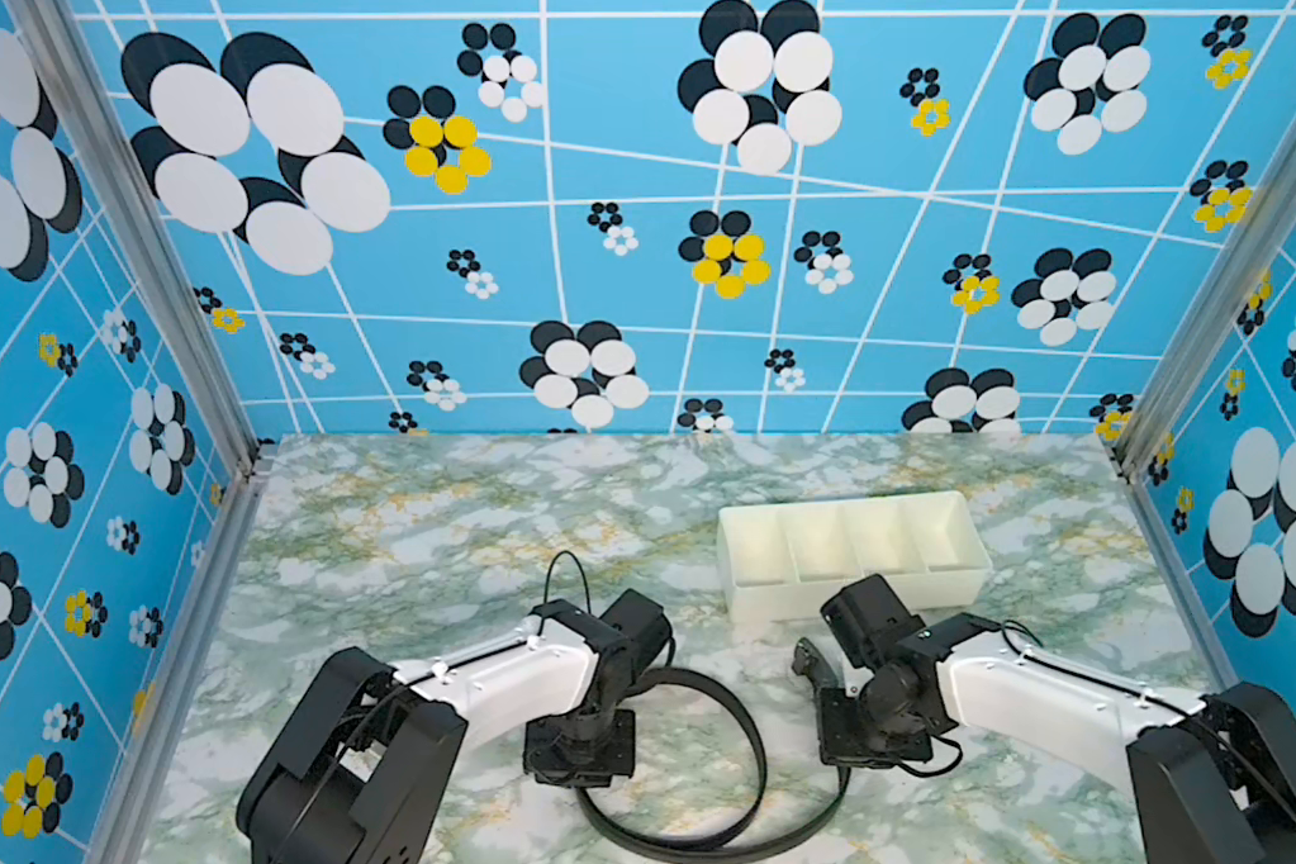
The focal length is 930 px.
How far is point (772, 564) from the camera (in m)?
1.12
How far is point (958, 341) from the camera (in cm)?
114.0
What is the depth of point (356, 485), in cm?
119.6
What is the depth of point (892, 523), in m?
1.12
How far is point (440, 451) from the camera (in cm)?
123.4
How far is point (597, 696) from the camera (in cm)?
72.3
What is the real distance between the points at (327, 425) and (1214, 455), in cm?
109.6
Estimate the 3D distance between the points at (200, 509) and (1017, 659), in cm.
98.0
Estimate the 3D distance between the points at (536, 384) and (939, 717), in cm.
69.7
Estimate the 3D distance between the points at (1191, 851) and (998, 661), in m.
0.18
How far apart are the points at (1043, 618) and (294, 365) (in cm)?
95.1
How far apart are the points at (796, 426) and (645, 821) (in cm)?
57.9
